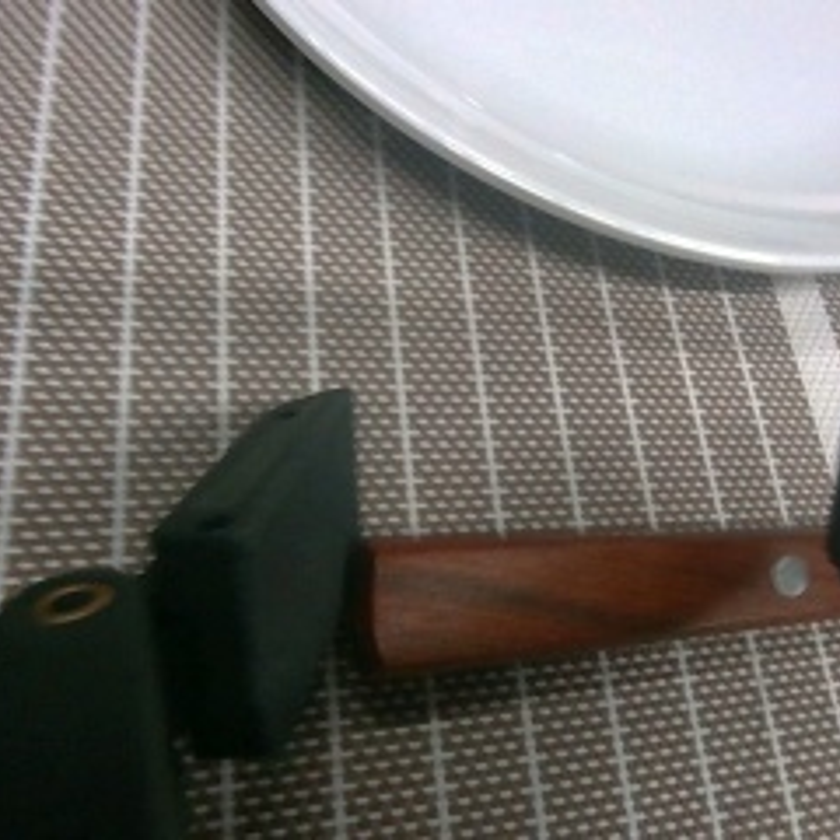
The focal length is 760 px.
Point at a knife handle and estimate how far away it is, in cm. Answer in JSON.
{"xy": [474, 603], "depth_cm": 9.5}
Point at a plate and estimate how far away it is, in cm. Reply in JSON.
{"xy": [768, 134], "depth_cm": 16.6}
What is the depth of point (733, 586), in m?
0.107
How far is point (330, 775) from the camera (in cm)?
9.3
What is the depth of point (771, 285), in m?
0.150
